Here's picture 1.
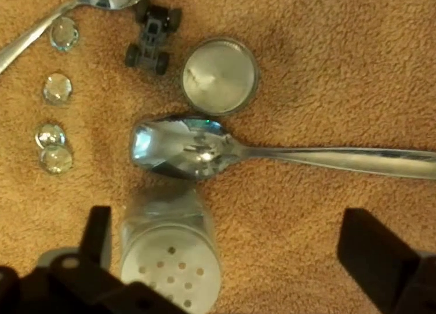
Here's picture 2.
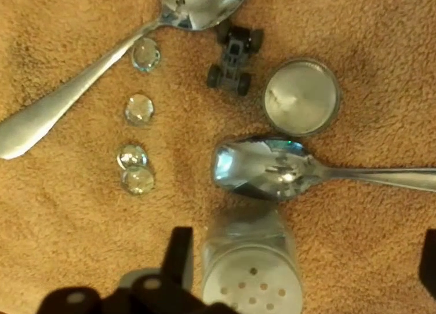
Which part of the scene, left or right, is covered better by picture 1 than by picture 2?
Right

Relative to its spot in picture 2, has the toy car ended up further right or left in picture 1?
Left

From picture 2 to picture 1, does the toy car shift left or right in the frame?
Left

